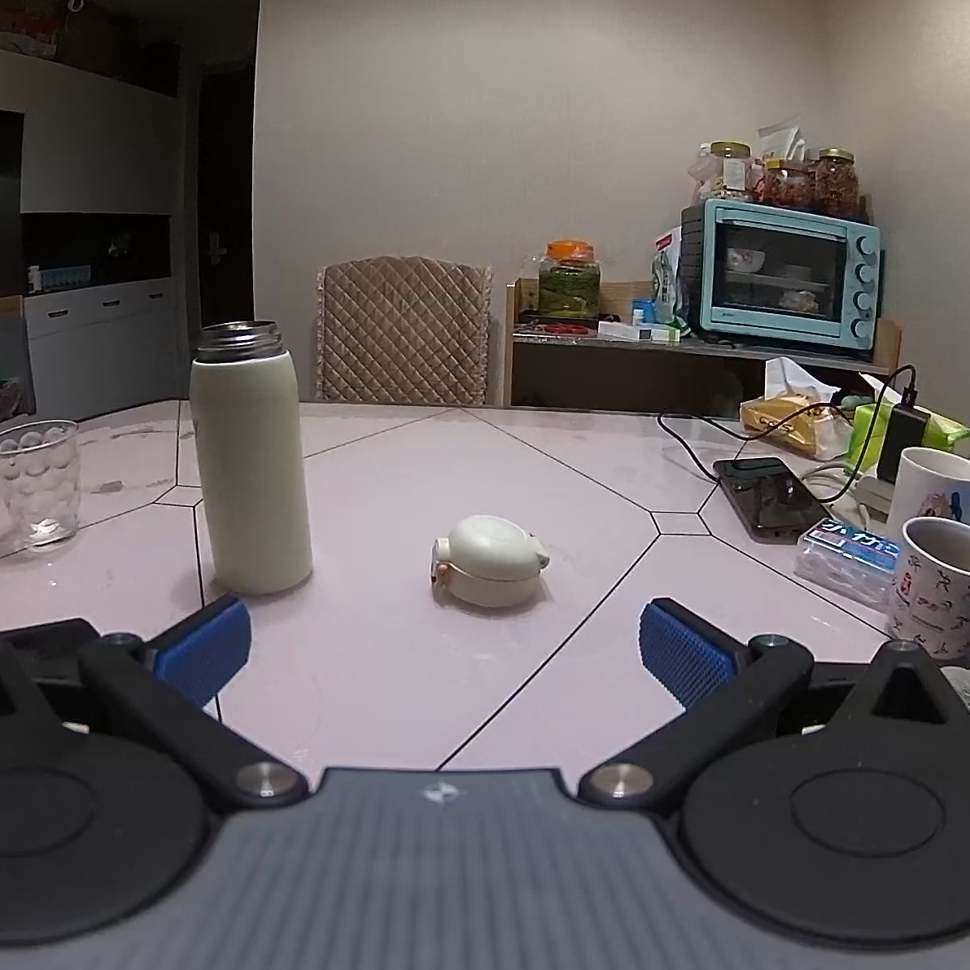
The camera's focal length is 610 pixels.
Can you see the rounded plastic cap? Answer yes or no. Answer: Yes
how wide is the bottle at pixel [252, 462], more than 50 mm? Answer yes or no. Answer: Yes
